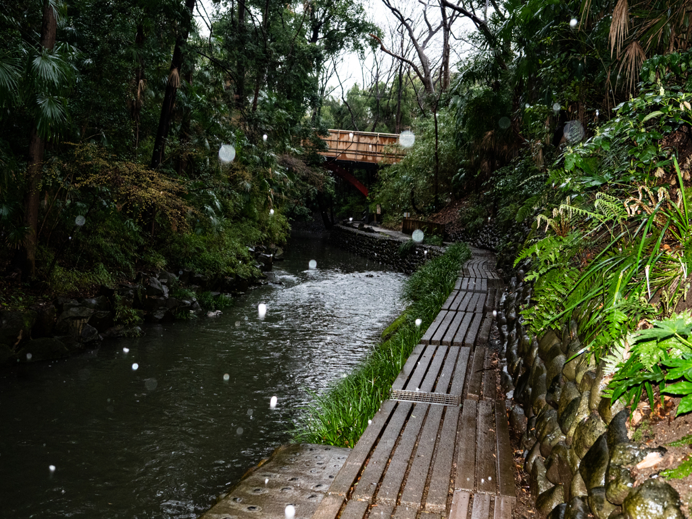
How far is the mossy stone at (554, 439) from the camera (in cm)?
253.1
